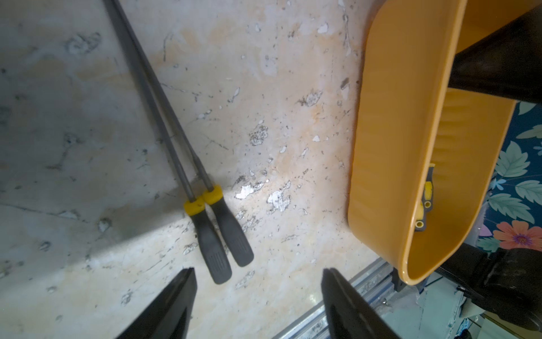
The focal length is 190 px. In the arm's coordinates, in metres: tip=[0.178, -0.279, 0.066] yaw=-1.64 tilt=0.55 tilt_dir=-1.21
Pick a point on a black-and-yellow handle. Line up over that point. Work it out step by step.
Black-and-yellow handle: at (234, 237)
Spot straight below the gripper: (236, 238)
Offset right in the picture ≈ -0.001 m
Offset up in the picture ≈ 0.001 m
Picture right, in the arm's axes = (cos(yaw), sin(yaw)) = (cos(-1.64), sin(-1.64)) = (-0.069, -0.998)
Picture up, in the arm's axes = (-sin(yaw), cos(yaw)) = (0.998, -0.069)
Move = offset right * picture right + offset up * picture up = -0.001 * (-0.069, -0.998) + 0.001 * (0.998, -0.069) = (0.001, 0.001) m
Target = tip + move = (0.178, -0.279) + (0.001, 0.001) = (0.179, -0.278) m
Length of the move = sqrt(0.001^2 + 0.001^2) = 0.001 m
Lined up already (within 0.02 m)? 0.001 < 0.02, so yes
